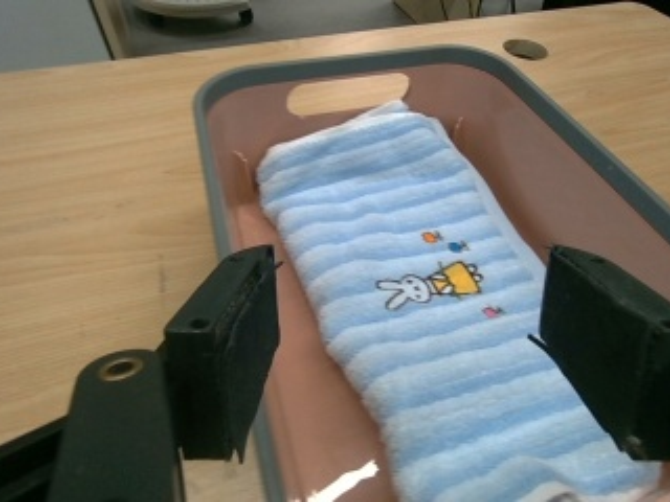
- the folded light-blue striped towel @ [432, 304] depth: 23.7 cm
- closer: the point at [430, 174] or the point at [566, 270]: The point at [566, 270]
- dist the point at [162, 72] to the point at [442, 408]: 39.6 cm
